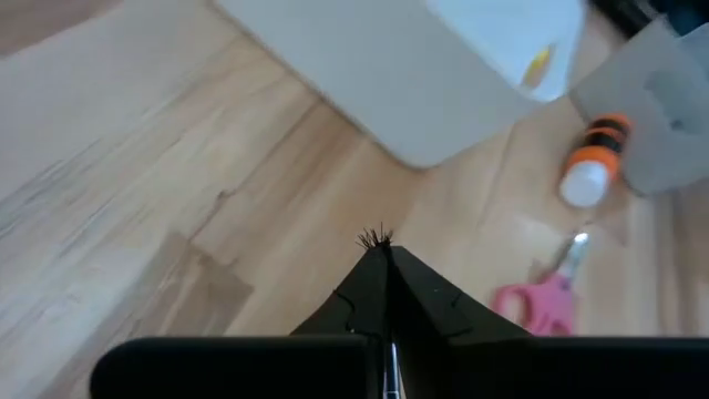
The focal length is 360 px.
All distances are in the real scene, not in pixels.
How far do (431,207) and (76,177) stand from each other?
0.546ft

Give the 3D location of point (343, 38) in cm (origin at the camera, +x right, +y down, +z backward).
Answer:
(-0.6, -7.5, -16.4)

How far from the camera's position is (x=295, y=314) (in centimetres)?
15.1

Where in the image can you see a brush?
(377,237)

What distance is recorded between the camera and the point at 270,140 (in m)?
0.18

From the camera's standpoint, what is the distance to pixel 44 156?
13.2 cm

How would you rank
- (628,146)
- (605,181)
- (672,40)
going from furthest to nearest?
(628,146) > (672,40) > (605,181)

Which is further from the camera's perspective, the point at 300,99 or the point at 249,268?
the point at 300,99

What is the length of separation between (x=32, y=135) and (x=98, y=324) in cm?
7.5

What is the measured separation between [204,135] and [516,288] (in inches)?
7.41

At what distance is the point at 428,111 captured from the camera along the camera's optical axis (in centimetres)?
17.0

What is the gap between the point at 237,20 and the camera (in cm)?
19.0

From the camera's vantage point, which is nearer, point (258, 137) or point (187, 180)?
point (187, 180)

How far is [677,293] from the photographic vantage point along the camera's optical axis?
291 millimetres

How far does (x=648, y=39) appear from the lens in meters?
0.29

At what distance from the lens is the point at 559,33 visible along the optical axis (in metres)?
0.21

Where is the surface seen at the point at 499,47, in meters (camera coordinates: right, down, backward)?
(0.101, -0.110, -0.252)

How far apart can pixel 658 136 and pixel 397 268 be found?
327mm
